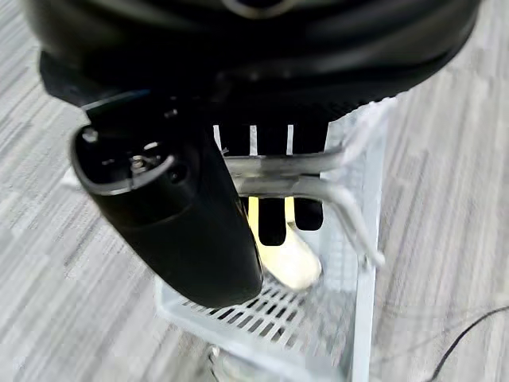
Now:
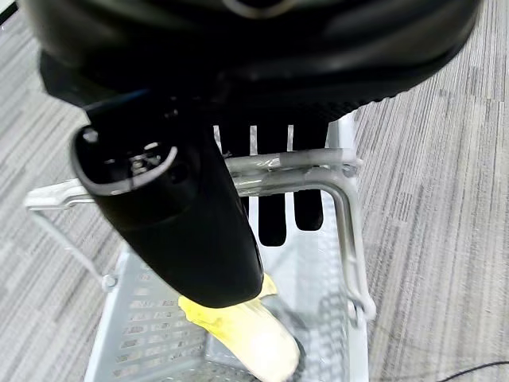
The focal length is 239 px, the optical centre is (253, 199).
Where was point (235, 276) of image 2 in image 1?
on the gripper
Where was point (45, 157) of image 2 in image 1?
[52, 112]
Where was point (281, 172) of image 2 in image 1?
moved
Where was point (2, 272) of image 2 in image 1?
[9, 220]
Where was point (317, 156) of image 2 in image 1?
moved
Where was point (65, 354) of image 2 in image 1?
[75, 295]
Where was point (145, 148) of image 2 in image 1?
on the gripper
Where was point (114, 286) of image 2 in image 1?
hidden
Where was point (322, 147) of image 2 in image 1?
on the gripper
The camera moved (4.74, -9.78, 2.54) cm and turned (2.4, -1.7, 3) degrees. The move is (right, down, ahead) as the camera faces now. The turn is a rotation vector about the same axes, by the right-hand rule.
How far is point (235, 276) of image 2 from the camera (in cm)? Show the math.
In image 1: it moves with the camera, so can't triangulate
Depth ≈ 7.2 cm
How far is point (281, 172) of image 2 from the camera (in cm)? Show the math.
In image 1: it moved, so can't triangulate
Depth ≈ 9.7 cm
